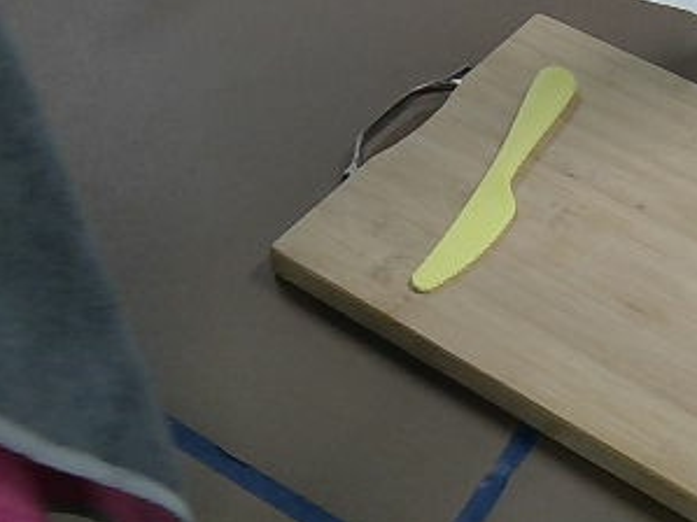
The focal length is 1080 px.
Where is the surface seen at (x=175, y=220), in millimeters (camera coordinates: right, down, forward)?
(-81, -19, 531)

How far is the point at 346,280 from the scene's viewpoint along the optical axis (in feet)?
1.584

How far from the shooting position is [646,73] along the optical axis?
22.97 inches

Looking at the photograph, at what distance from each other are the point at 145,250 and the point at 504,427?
7.42 inches

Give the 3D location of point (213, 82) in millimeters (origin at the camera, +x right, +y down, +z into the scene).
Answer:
(-71, -95, 601)

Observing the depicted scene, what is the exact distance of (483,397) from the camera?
45.8 centimetres

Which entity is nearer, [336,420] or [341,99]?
[336,420]

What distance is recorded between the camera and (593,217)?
1.669ft

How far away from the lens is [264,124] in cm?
57.8

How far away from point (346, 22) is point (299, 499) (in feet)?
1.038

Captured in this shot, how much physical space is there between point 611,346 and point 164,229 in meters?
0.218

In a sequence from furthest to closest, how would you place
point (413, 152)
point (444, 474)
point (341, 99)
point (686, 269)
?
point (341, 99) → point (413, 152) → point (686, 269) → point (444, 474)

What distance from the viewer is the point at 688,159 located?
1.761ft

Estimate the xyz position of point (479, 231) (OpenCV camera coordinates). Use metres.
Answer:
(0.061, -0.014, 0.501)

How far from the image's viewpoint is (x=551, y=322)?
0.466m

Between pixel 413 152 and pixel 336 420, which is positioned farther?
pixel 413 152

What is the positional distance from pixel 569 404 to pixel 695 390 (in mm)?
55

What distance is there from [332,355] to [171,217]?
0.372ft

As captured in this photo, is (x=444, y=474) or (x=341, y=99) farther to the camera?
(x=341, y=99)

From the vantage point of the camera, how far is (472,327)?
0.464 meters

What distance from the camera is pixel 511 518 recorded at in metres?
0.418

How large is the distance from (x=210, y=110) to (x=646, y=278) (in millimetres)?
246

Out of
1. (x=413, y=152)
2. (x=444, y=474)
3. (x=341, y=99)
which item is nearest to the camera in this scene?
(x=444, y=474)
